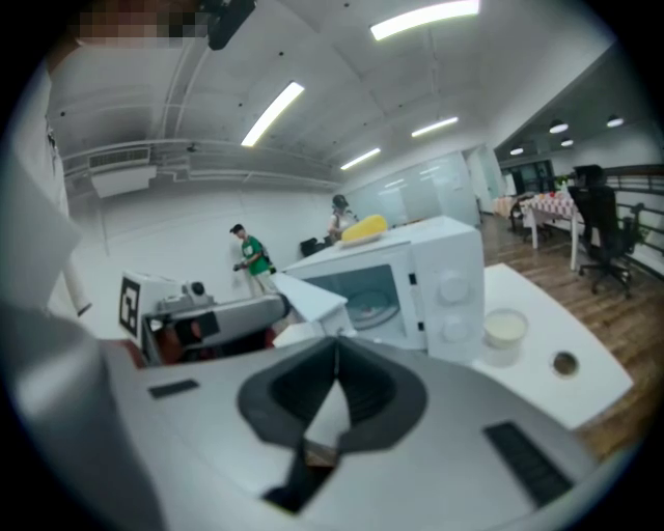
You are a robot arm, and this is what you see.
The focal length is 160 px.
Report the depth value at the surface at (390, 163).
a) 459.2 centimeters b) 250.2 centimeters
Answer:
a
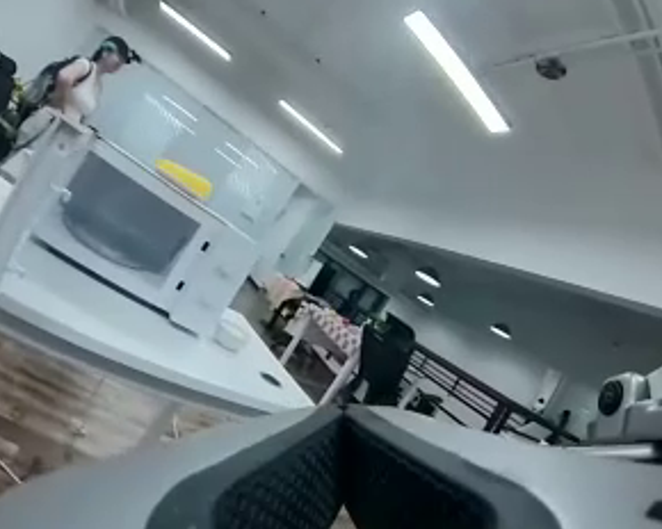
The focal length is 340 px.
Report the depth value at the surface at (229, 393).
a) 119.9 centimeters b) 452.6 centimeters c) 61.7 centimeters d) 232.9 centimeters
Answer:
c
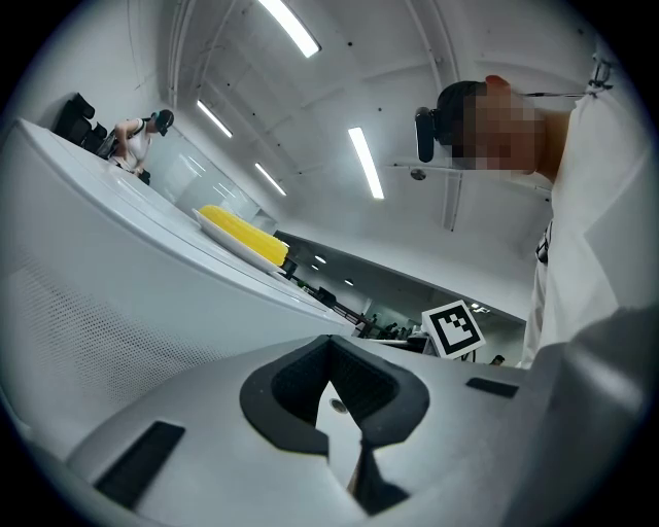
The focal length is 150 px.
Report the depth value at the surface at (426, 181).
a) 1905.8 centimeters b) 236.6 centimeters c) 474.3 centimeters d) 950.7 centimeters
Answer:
b
